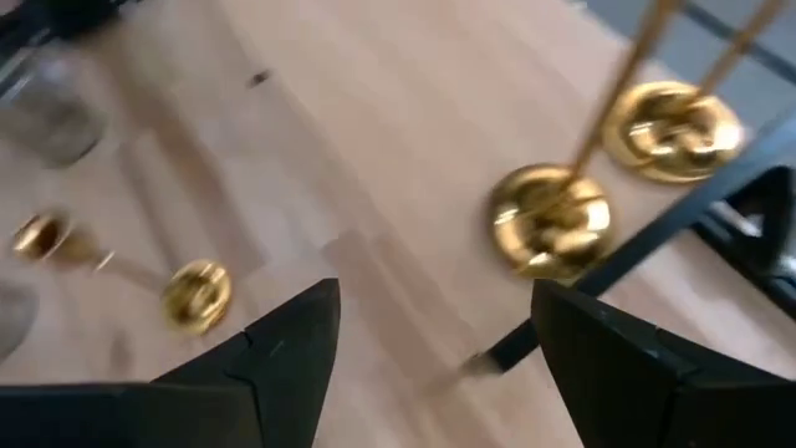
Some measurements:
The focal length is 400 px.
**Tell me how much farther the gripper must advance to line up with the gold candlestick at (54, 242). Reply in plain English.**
12.5cm or so.

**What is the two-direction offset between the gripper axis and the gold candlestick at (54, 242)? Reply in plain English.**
Shift 22.4cm left and 3.8cm down.

